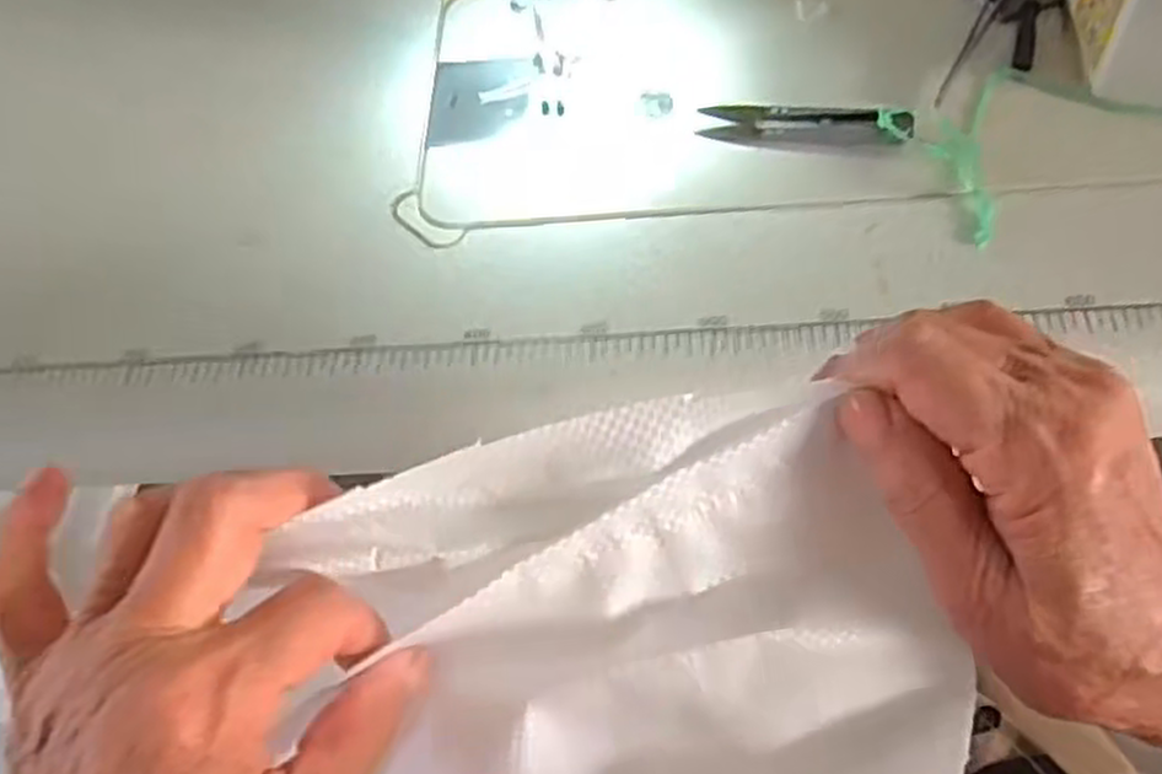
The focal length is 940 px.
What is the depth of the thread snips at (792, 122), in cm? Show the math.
Edge pixels: (699, 130), (914, 133)
Real span ~ 10.0 cm
Apparent span = sqrt((914 - 699)**2 + (133 - 130)**2) = 215 px
Distance = focal length * real span / apparent span = 940 * 10.0 / 215 = 43.7 cm
